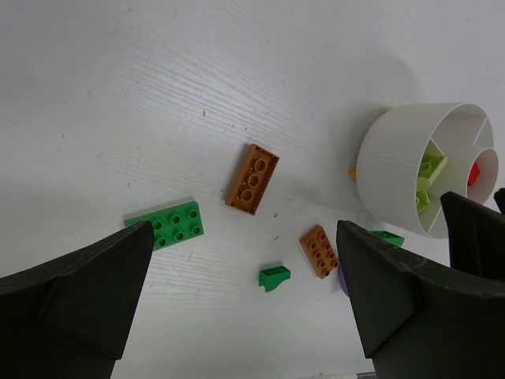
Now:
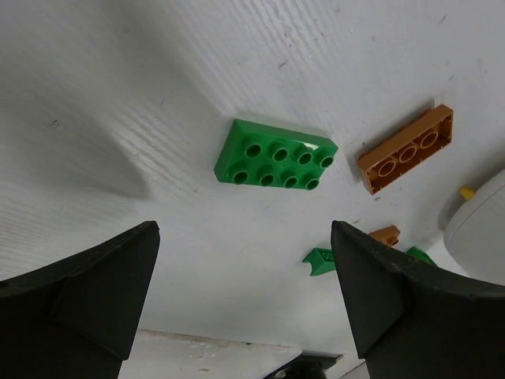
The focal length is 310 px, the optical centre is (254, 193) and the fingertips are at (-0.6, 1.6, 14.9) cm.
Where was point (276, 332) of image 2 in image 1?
[286, 359]
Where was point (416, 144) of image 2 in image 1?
[253, 172]
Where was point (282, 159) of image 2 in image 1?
[160, 226]
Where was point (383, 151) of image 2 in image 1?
[234, 188]
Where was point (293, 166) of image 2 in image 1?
[175, 226]
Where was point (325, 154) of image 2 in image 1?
[189, 210]
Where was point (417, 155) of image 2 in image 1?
[262, 177]
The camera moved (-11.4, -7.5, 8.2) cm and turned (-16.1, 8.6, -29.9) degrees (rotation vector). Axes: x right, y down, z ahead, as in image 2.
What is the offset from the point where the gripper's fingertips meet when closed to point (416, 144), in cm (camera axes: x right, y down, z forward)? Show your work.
Same point in image 1: (253, 172)
Lens distortion: small
With the camera's turn undone = (253, 172) rotated by (16.1, -8.6, 29.9) degrees = (241, 74)
Disparity in x = 241 - 416 = -175 px
Pixels from centre = 241 - 254 = -13 px
Depth = (focal length * move right - pixels from centre * move ahead) / disparity = (310 * (-11.4) - (-13) * 8.2) / (-175) = (-3534 - (-106.6)) / (-175) = -3427.4 / (-175) = 19.6 cm
Right of the camera = (x - centre x) * depth / focal length = (416 - 254) * 19.6 / 310 = 10.2 cm
Down from the camera = (y - centre y) * depth / focal length = (144 - 193) * 19.6 / 310 = -3.1 cm
Offset = (right, down, depth) - fingertips = (10.2, -3.1, 19.6) - (-0.6, 1.6, 14.9) = (10.8, -4.7, 4.7) cm
Between the fingers? no
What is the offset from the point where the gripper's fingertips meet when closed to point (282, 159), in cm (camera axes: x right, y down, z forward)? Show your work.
Same point in image 1: (160, 226)
Lens distortion: small
With the camera's turn undone = (160, 226) rotated by (16.1, -8.6, 29.9) degrees = (123, 72)
Disparity in x = 123 - 282 = -159 px
Pixels from centre = 123 - 254 = -131 px
Depth = (focal length * move right - pixels from centre * move ahead) / disparity = (310 * (-11.4) - (-131) * 8.2) / (-159) = (-3534 - (-1074.2)) / (-159) = -2459.8 / (-159) = 15.5 cm
Right of the camera = (x - centre x) * depth / focal length = (282 - 254) * 15.5 / 310 = 1.4 cm
Down from the camera = (y - centre y) * depth / focal length = (159 - 193) * 15.5 / 310 = -1.7 cm
Offset = (right, down, depth) - fingertips = (1.4, -1.7, 15.5) - (-0.6, 1.6, 14.9) = (2.0, -3.3, 0.6) cm
Between the fingers? no
